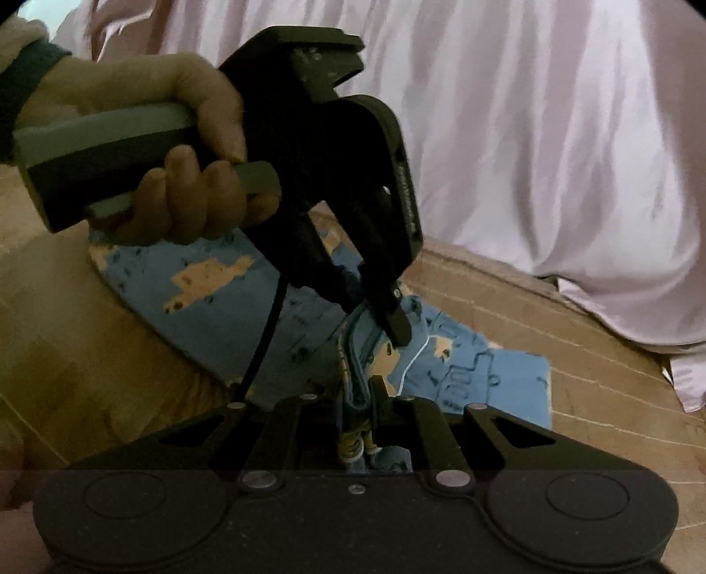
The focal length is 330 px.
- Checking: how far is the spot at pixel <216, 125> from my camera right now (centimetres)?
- That's 11.0 centimetres.
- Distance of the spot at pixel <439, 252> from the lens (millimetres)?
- I'd say 426 millimetres.
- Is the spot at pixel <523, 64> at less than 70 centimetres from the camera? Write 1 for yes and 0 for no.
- 1
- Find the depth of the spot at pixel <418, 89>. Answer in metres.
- Roughly 0.361 metres.
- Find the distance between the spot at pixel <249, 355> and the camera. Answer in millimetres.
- Maybe 207 millimetres.
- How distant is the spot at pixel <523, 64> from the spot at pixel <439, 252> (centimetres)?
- 29.6 centimetres or so.
